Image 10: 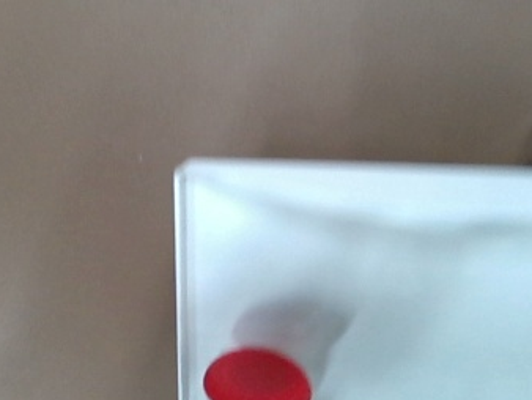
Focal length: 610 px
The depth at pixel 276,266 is 214 millimetres.
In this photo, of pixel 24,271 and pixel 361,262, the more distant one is pixel 24,271.
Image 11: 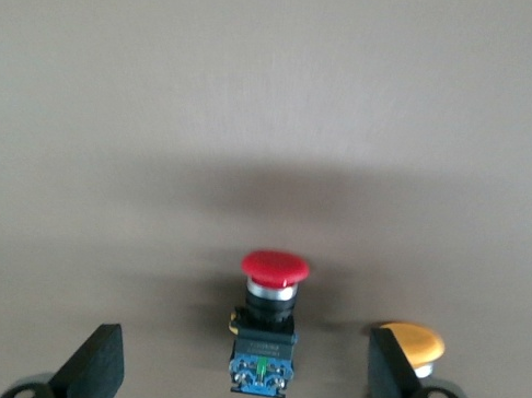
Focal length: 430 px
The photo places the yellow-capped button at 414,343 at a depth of 228 millimetres.
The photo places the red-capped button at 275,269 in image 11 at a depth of 217 millimetres.
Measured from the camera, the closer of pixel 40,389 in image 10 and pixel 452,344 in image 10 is pixel 452,344 in image 10.
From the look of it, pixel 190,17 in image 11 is 225 millimetres from the camera.
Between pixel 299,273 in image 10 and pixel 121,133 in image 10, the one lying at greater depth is pixel 121,133 in image 10.
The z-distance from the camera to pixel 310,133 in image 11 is 231 millimetres.
